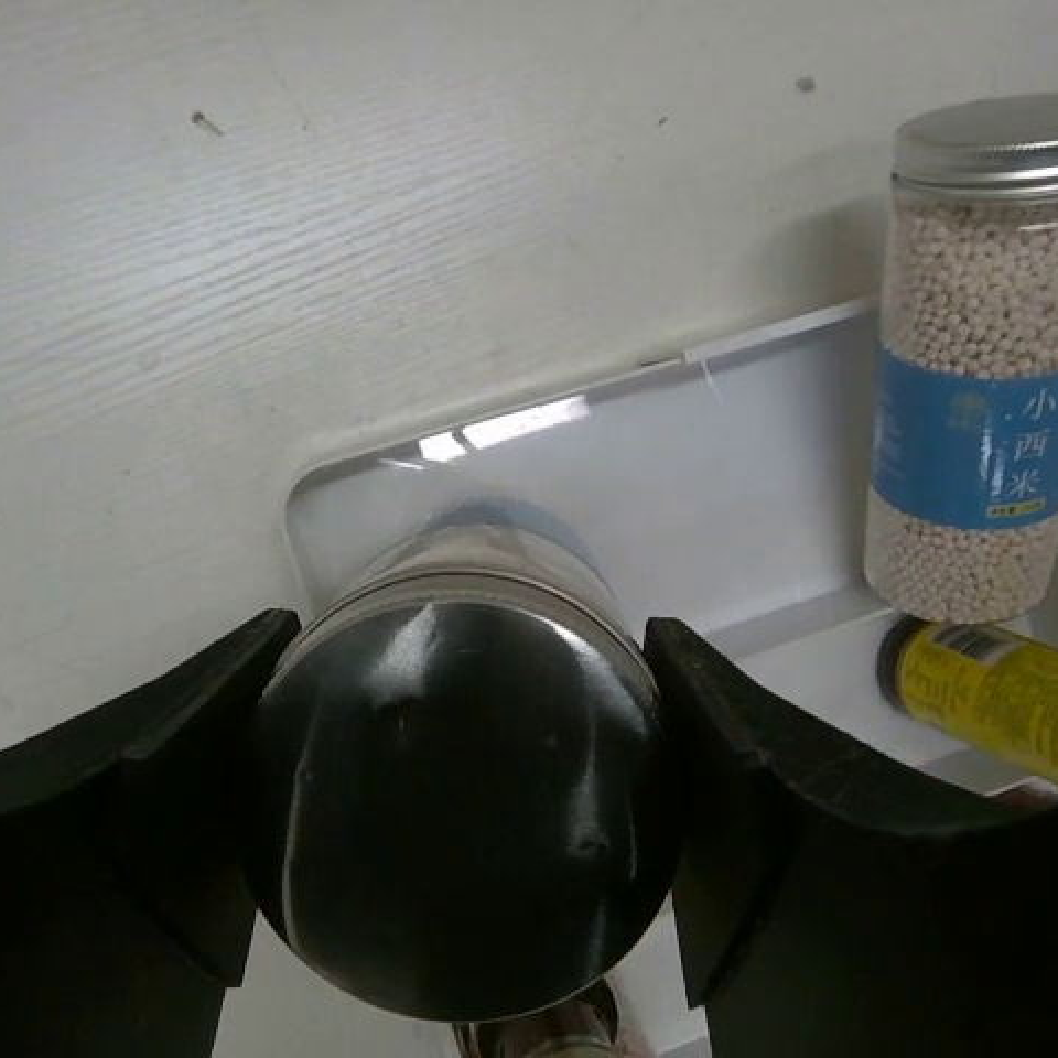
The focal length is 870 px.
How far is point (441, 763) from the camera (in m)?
0.10
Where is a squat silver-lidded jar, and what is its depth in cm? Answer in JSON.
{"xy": [1015, 188], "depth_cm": 20.6}
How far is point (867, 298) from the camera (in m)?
0.30
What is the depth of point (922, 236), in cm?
22.6
